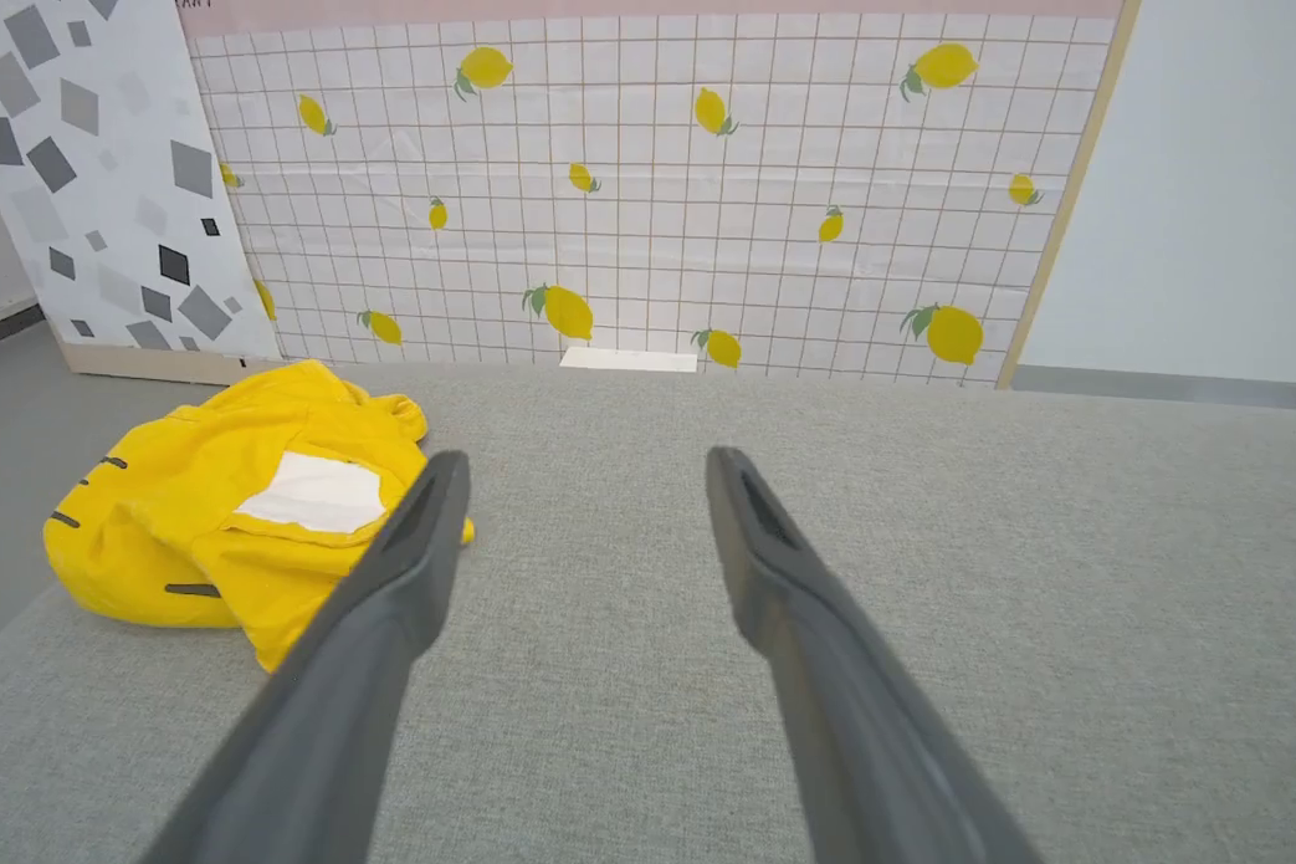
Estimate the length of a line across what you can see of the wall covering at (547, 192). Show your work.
True size ~ 124.1 cm
Edge pixels: (230, 192), (1064, 192)
Size in the image = 1064 - 230 = 834 px
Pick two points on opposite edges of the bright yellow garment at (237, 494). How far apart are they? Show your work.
True size ~ 16.4 cm
Edge pixels: (139, 623), (330, 373)
Size in the image = sqrt((330 - 139)**2 + (623 - 373)**2) = 315 px
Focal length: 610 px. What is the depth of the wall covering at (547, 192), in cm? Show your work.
Depth = focal length * true size / size in the image = 610 * 124.1 / 834 = 90.8 cm
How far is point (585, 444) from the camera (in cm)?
38.8
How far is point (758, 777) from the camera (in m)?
0.212
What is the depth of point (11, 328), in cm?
151.8
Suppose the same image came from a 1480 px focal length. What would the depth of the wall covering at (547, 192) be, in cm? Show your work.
Depth = focal length * true size / size in the image = 1480 * 124.1 / 834 = 220.2 cm
